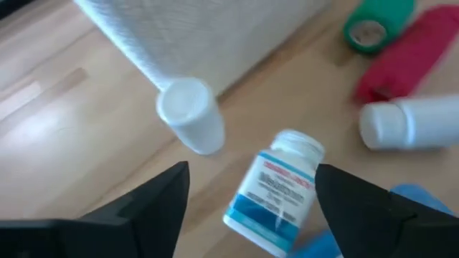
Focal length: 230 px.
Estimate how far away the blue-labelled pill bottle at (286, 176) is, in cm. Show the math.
Physical size ~ 8.3 cm
Opposite edges: (252, 241), (309, 136)
Size in pixels = sqrt((309 - 252)**2 + (241 - 136)**2) = 119 px
Depth = focal length * physical size / size in pixels = 230 * 8.3 / 119 = 16.0 cm
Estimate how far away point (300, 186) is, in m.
0.156
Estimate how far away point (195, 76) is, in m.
0.183
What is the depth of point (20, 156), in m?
0.240
